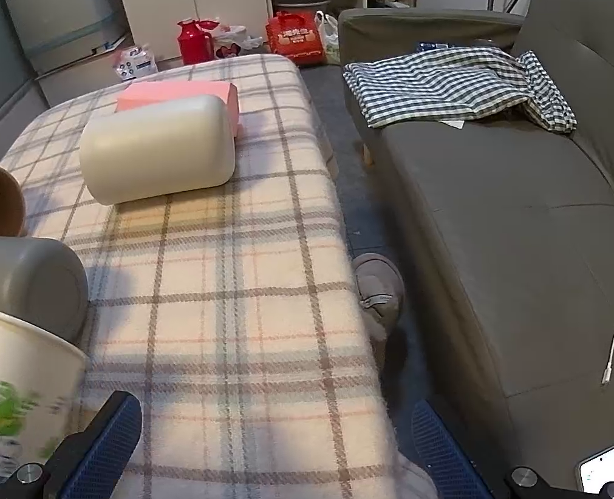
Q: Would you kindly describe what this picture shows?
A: A table with a plaid cloth holds a pink box, a white object and some cups, next to a dark grey sofa with a checkered cloth on it, with gripper fingers visible at the bottom edge.
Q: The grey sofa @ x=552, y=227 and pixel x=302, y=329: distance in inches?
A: 20.2 inches
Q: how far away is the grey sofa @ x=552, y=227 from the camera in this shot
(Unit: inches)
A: 20.0 inches
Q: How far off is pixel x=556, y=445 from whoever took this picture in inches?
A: 11.9 inches
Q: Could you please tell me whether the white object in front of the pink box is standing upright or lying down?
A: Lying on its side
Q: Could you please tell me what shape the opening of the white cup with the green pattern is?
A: Round
